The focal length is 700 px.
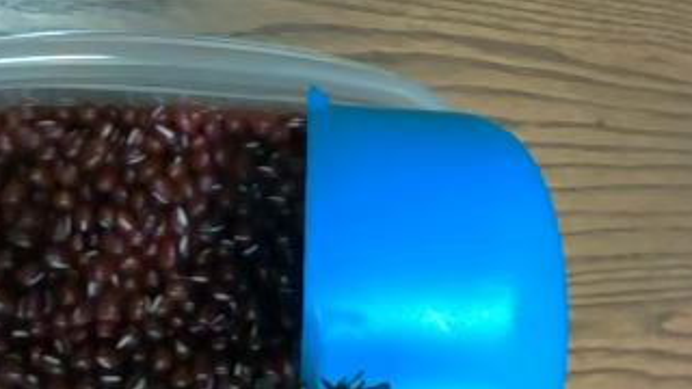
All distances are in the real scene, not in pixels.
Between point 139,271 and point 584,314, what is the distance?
0.215 meters

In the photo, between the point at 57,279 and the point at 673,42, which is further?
the point at 673,42

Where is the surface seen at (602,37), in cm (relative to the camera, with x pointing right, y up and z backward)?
(11.3, 6.9, -30.9)

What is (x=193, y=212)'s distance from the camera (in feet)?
0.599

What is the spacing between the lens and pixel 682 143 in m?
0.338

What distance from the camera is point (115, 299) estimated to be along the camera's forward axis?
176 millimetres

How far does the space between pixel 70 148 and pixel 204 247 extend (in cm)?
4.2

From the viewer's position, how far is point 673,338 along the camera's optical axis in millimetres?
347

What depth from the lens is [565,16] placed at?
29.8 centimetres

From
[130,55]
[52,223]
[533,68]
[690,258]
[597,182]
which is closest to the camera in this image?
[52,223]

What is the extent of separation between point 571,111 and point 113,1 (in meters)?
0.193

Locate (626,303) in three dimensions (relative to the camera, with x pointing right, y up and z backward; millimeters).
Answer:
(130, -50, -330)

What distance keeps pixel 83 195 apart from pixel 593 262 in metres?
0.229

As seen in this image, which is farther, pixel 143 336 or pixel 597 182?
pixel 597 182

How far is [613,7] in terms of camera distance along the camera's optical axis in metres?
0.310

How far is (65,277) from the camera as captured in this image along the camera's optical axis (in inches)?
6.79

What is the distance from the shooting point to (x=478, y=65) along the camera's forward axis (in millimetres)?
279

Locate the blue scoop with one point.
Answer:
(431,294)
